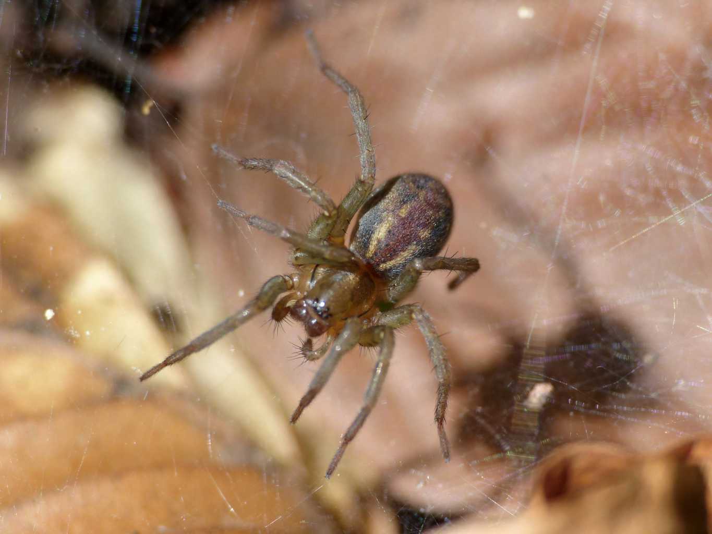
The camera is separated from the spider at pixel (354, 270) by 36 millimeters.
